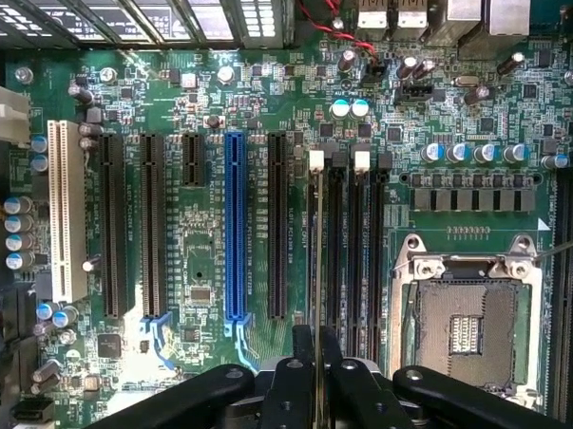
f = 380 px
Question: From where this photo was taken, how far away is the white latch located at (316, 160) in cm? Round it.
Answer: roughly 17 cm

Question: How far back from the lens is the surface at (64, 424) in cm? Round it.
Answer: roughly 19 cm

Question: what depth is the board located at (209, 103) at
Use cm. Round it.
Answer: roughly 19 cm

Question: Guess how far the open CPU socket located at (467, 323) is from the lens. Use cm. Round it.
Answer: roughly 19 cm

Question: How much distance separates the camera from the surface at (386, 54) in cm? Round it.
Answer: roughly 18 cm

Question: What is the depth value of the surface at (56, 322) in cm? Round it.
Answer: roughly 18 cm

